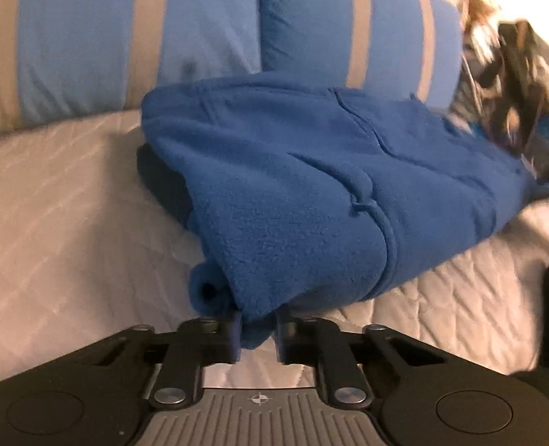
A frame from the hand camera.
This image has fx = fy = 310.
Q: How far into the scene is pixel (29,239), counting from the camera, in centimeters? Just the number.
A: 19.5
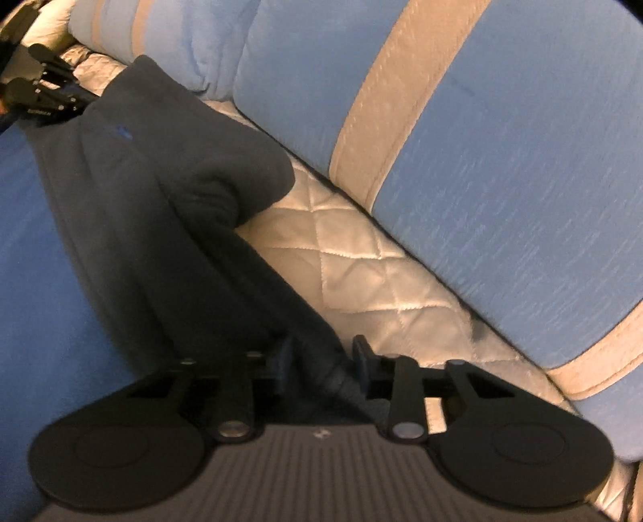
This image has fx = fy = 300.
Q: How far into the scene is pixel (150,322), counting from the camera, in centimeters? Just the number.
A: 10.4
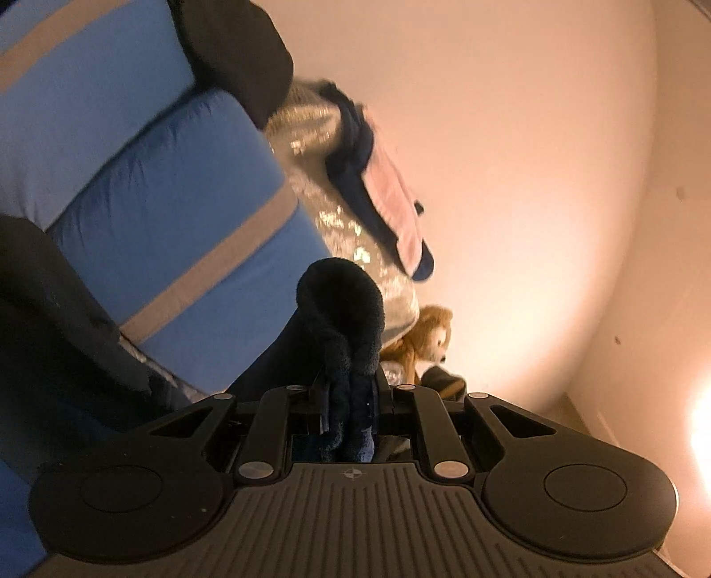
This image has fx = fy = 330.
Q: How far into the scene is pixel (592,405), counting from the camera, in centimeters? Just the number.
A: 250.6
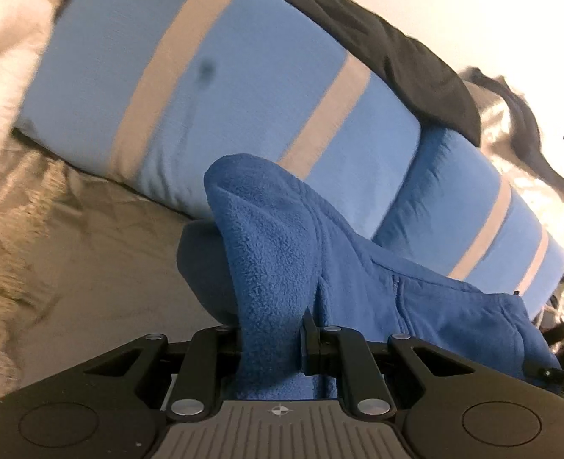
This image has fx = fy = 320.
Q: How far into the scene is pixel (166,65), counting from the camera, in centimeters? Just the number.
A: 29.9
